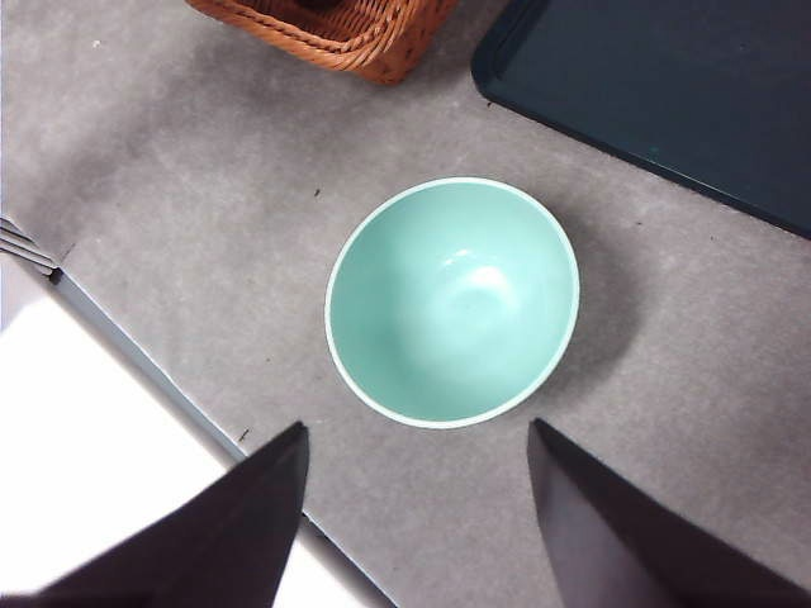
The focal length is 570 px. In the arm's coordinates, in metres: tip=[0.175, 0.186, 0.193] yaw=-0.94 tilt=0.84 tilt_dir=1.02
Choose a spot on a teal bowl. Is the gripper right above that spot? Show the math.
Teal bowl: pixel (454, 288)
Where the gripper would land: (554, 492)
Error right in the image ≈ -0.042 m
Error up in the image ≈ 0.106 m
Image right, in the arm's axes = (cos(yaw), sin(yaw)) = (cos(-0.94), sin(-0.94)) = (0.590, -0.808)
Image up, in the arm's axes = (-sin(yaw), cos(yaw)) = (0.808, 0.590)
Move = error right × image right + error up × image up = -0.042 × (0.590, -0.808) + 0.106 × (0.808, 0.590) = (0.061, 0.096) m
New position = tip + move = (0.175, 0.186) + (0.061, 0.096) = (0.236, 0.282) m
Length of the move = √(0.061² + 0.096²) = 0.114 m
Lined up (within 0.02 m)? 0.114 ≥ 0.02, so no
